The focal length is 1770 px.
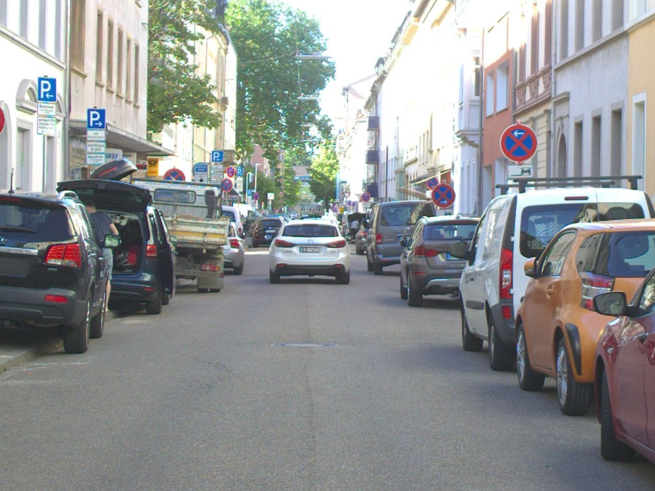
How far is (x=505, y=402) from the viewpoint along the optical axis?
47.8ft

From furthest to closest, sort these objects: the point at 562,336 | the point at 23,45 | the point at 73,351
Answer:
the point at 23,45
the point at 73,351
the point at 562,336

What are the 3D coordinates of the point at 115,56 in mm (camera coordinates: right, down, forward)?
(-6193, -5473, 51476)

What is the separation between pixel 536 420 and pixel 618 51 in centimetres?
2276

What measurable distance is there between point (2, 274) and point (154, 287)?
831 centimetres

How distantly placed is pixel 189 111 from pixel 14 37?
4234 centimetres

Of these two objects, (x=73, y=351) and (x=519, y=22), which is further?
(x=519, y=22)

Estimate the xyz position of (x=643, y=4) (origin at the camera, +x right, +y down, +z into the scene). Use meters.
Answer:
(5.83, -4.41, 32.44)

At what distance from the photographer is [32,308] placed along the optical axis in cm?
1821

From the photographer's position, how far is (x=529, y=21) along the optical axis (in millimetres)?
49805

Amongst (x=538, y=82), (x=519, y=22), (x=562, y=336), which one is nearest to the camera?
(x=562, y=336)

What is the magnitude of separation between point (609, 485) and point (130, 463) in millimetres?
2847

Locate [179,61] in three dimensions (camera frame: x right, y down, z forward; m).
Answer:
(-6.49, -8.00, 76.95)

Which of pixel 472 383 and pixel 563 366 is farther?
pixel 472 383

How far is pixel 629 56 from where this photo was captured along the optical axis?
3395 cm

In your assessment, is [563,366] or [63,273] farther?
[63,273]

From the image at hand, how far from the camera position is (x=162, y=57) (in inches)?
2515

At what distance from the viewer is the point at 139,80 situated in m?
57.2

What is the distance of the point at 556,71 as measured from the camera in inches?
1737

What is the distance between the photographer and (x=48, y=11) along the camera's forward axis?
1529 inches

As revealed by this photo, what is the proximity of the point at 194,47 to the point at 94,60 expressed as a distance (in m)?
28.1

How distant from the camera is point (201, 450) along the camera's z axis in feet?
36.6

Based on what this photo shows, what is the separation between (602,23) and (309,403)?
2474 centimetres
